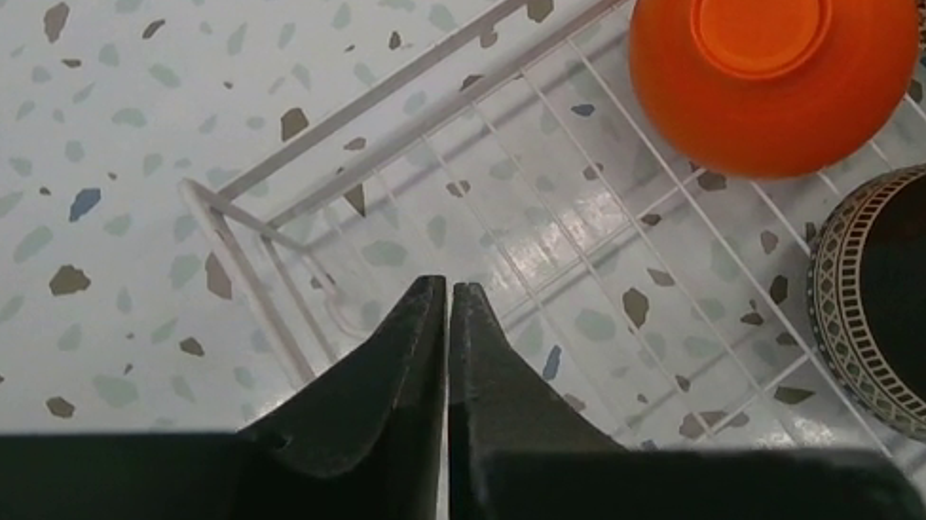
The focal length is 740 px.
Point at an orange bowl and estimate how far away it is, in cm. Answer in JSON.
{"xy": [775, 25], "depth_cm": 25.5}
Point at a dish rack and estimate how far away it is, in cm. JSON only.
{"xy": [644, 274], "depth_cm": 34.8}
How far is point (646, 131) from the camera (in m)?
0.365
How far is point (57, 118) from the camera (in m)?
0.376
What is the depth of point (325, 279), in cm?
35.0
